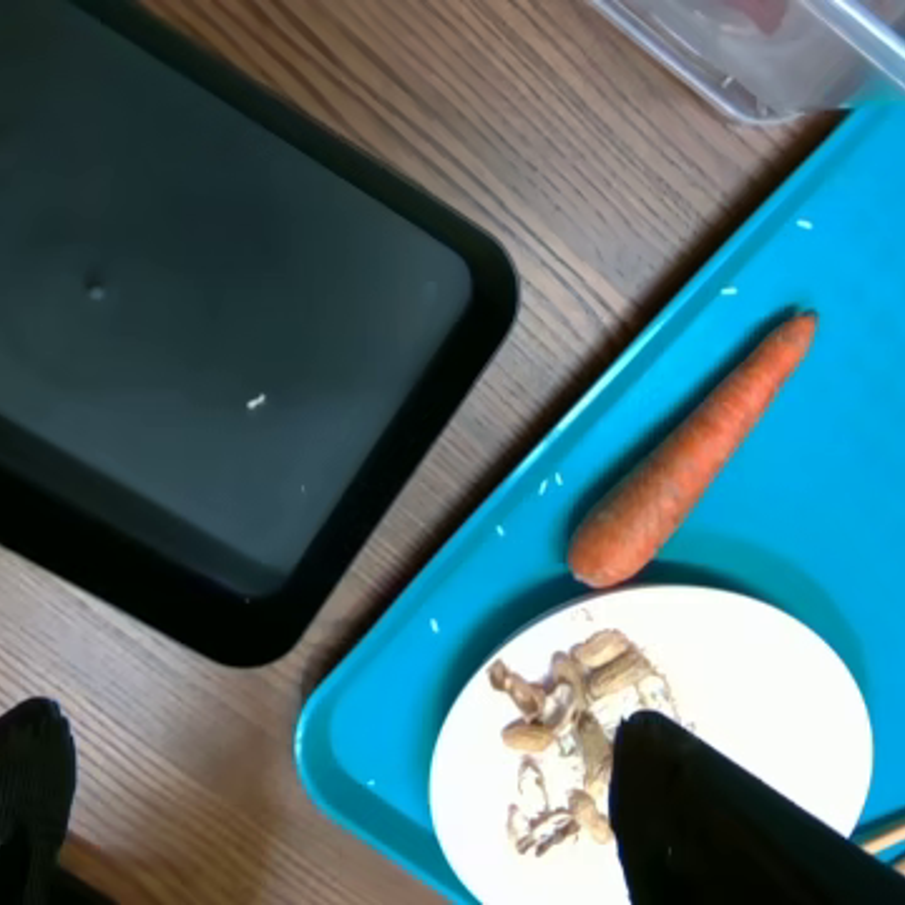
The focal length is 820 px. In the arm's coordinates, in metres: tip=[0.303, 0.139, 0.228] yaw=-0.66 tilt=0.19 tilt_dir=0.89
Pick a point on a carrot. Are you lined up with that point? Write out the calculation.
Carrot: pixel (634, 519)
Where the gripper would land: (340, 383)
Error right in the picture ≈ 0.111 m
Error up in the picture ≈ -0.047 m
Picture right, in the arm's axes = (cos(yaw), sin(yaw)) = (cos(-0.66), sin(-0.66)) = (0.790, -0.613)
Picture up, in the arm's axes = (-sin(yaw), cos(yaw)) = (0.613, 0.790)
Move = error right × picture right + error up × picture up = 0.111 × (0.790, -0.613) + (-0.047) × (0.613, 0.790) = (0.059, -0.105) m
Target = tip + move = (0.303, 0.139) + (0.059, -0.105) = (0.362, 0.034) m
Distance to move = √(0.059² + (-0.105)²) = 0.120 m
Lined up (within 0.02 m)? 0.120 ≥ 0.02, so no
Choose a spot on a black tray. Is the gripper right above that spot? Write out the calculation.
Black tray: pixel (3, 247)
Where the gripper would land: (340, 383)
Error right in the picture ≈ -0.128 m
Error up in the picture ≈ 0.050 m
Picture right, in the arm's axes = (cos(yaw), sin(yaw)) = (cos(-0.66), sin(-0.66)) = (0.790, -0.613)
Picture up, in the arm's axes = (-sin(yaw), cos(yaw)) = (0.613, 0.790)
Move = error right × picture right + error up × picture up = -0.128 × (0.790, -0.613) + 0.050 × (0.613, 0.790) = (-0.070, 0.118) m
Target = tip + move = (0.303, 0.139) + (-0.070, 0.118) = (0.233, 0.257) m
Distance to move = √((-0.070)² + 0.118²) = 0.137 m
Lined up (within 0.02 m)? 0.137 ≥ 0.02, so no
